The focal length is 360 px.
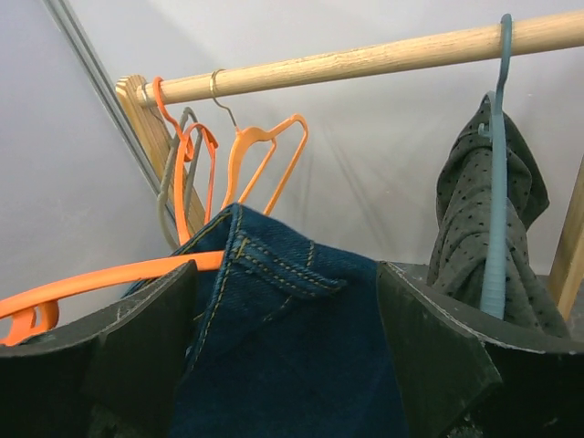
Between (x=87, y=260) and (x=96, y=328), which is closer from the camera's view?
(x=96, y=328)

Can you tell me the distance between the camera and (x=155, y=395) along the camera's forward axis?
0.101 meters

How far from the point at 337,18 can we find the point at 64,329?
2.072ft

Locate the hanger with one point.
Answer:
(100, 278)

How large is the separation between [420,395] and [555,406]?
1.96 inches

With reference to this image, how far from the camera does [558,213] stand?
67.1cm

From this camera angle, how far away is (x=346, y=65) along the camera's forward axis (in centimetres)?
35.1

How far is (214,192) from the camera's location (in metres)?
0.972

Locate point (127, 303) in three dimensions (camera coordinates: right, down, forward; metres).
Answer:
(-0.045, 0.023, 0.099)

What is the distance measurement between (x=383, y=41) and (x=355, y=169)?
259 millimetres

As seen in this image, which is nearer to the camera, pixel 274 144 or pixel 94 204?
pixel 274 144

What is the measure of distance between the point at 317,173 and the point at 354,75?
1.477 ft

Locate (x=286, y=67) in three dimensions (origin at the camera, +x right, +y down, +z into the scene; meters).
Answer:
(-0.004, -0.160, 0.373)

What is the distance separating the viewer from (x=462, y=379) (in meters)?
0.074

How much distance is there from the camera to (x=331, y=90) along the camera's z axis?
0.668 meters

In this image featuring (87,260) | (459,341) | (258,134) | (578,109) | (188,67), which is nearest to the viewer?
(459,341)

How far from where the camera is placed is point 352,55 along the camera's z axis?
1.141 ft

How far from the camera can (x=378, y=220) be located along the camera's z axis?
831mm
